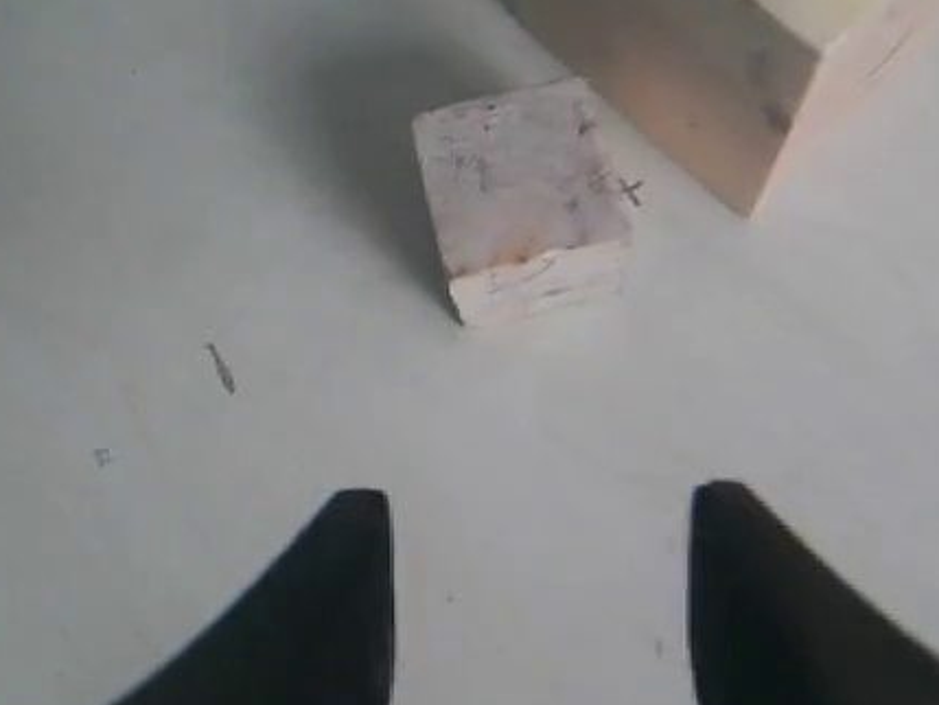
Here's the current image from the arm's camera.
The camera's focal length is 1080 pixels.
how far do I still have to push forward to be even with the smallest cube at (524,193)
Something like 4.5 inches.
